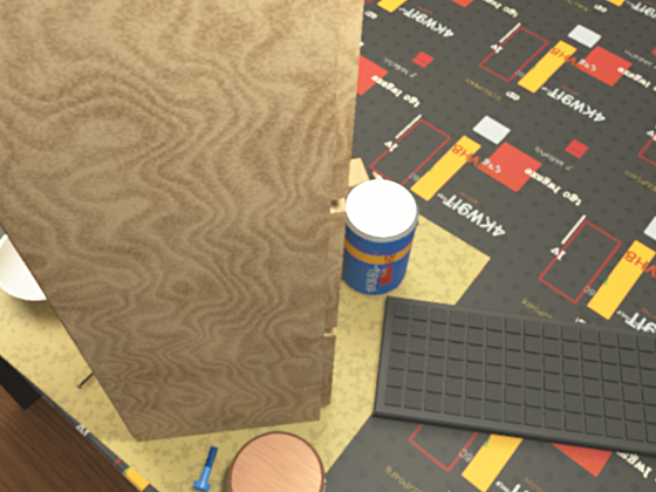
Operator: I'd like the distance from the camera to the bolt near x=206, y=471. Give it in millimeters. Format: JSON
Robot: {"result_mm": 635}
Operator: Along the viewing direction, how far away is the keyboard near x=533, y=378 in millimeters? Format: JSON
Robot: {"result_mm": 687}
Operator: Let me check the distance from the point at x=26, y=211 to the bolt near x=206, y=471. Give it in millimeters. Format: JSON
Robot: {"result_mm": 354}
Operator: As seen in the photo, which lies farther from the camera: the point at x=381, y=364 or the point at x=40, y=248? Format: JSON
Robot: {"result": "point at x=381, y=364"}
